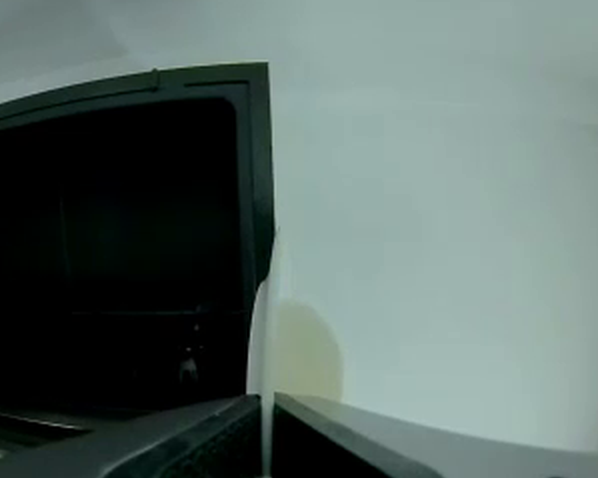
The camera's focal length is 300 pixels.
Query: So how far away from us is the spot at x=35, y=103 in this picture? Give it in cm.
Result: 23.5 cm
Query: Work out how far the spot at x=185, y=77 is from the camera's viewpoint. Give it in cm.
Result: 25.9 cm
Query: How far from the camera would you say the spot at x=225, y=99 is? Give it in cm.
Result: 26.7 cm
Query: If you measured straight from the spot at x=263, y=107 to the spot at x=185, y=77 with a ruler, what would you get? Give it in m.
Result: 0.083 m
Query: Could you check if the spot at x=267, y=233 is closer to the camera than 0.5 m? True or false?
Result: true
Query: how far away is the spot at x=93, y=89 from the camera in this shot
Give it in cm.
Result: 24.6 cm
